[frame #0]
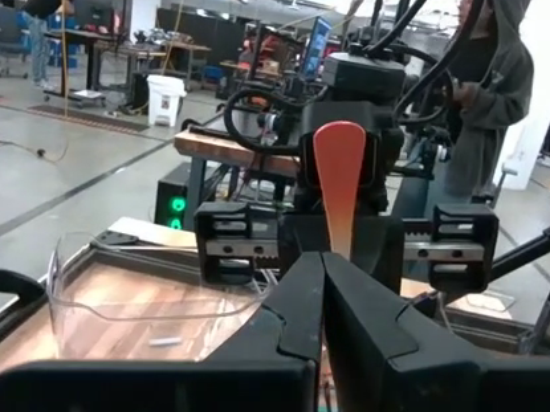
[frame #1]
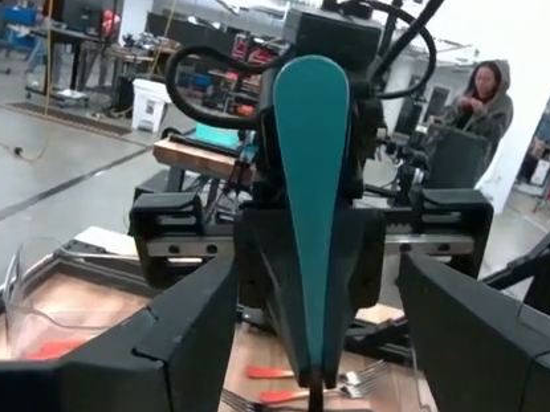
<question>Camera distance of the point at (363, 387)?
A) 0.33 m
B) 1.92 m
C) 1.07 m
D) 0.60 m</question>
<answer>D</answer>
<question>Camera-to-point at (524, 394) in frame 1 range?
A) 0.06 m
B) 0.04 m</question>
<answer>A</answer>
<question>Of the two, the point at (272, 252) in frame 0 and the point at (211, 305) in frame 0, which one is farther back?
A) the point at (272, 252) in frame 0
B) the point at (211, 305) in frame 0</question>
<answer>B</answer>
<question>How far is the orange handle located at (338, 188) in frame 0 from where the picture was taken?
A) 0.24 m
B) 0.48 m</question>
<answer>A</answer>
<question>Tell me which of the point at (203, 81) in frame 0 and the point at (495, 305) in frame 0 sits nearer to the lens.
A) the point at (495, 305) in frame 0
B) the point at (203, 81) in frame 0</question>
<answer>A</answer>
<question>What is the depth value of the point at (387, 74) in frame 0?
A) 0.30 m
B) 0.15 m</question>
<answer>A</answer>
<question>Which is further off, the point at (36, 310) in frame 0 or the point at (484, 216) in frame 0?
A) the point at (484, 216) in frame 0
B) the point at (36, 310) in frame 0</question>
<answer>B</answer>
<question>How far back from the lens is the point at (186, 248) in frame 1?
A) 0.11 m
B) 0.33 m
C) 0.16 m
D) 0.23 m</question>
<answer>D</answer>
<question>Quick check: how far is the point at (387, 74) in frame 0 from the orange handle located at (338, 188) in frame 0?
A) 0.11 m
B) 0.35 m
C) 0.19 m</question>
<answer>A</answer>
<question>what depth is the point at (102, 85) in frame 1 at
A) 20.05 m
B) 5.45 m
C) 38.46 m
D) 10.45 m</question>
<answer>B</answer>
